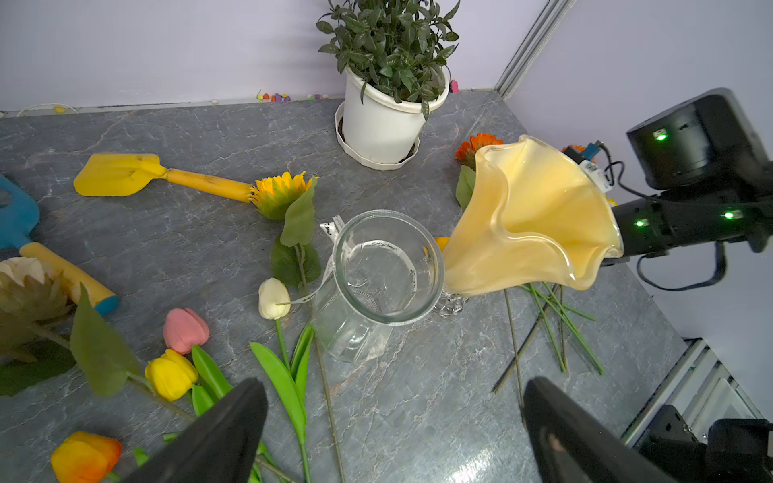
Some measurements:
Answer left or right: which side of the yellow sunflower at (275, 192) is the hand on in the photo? right
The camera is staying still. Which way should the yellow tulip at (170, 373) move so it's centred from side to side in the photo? right
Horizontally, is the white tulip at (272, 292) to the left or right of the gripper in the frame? left
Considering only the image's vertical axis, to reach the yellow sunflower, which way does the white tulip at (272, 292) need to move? up
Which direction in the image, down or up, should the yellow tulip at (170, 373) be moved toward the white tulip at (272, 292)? up
